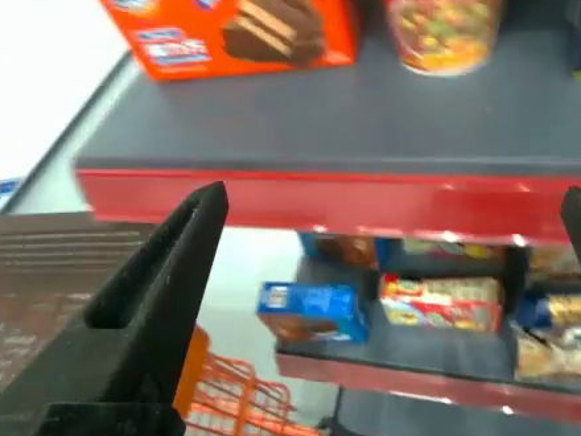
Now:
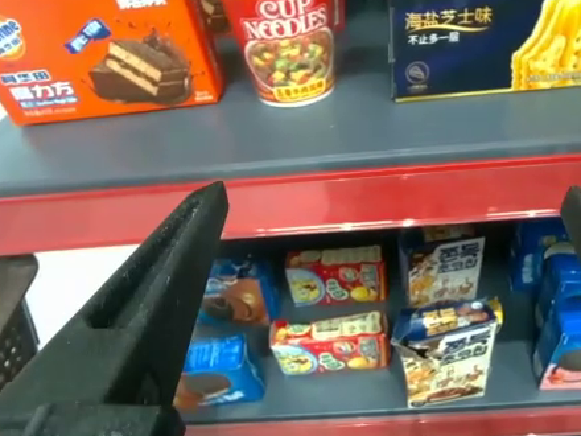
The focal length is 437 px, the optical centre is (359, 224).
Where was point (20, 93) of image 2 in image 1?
[155, 50]
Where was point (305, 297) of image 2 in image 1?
[417, 248]
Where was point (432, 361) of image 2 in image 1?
[553, 348]
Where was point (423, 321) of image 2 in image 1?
[550, 307]
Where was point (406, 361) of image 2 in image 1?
[523, 342]
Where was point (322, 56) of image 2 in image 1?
[488, 17]
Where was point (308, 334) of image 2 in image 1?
[419, 294]
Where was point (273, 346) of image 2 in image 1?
[383, 299]
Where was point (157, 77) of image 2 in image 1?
[289, 35]
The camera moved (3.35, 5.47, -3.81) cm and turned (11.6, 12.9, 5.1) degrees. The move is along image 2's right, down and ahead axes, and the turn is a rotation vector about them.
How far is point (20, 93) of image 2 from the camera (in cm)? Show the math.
Same point in image 1: (155, 50)
Lens distortion: small
Without the rotation = (155, 50) rotated by (-11.6, -12.9, -5.1) degrees = (23, 153)
Parallax in y = 153 - 93 = 60 px
Pixels from centre = 153 - 224 = -71 px
Depth = (focal length * move down - pixels from centre * move ahead) / parallax = (437 * 5.47 - (-71) * (-3.81)) / 60 = (2390.39 - 270.51) / 60 = 2119.88 / 60 = 35.3 cm
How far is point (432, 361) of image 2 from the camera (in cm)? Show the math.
Same point in image 1: (553, 348)
Lens distortion: small
Without the rotation = (553, 348) rotated by (-11.6, -12.9, -5.1) degrees = (468, 423)
Parallax in y = 423 - 361 = 62 px
Pixels from centre = 423 - 224 = 199 px
Depth = (focal length * move down - pixels from centre * move ahead) / parallax = (437 * 5.47 - 199 * (-3.81)) / 62 = (2390.39 - (-758.19)) / 62 = 3148.58 / 62 = 50.8 cm
